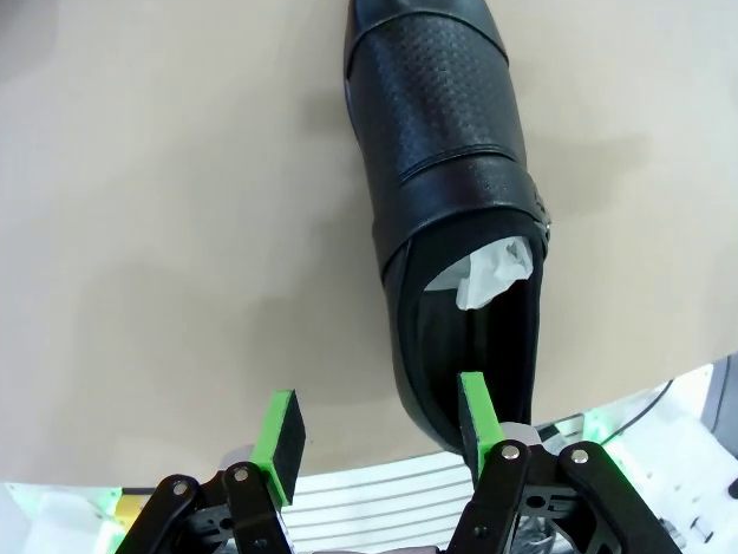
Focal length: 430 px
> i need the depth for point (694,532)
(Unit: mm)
Close to 316 mm.
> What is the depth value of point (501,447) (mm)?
The depth is 98 mm.
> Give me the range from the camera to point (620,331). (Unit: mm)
I'd say 284 mm.
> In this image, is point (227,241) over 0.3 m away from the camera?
No.
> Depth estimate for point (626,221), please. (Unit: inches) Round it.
It's roughly 10 in from the lens.
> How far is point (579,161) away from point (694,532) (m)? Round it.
Roughly 0.44 m in a straight line.
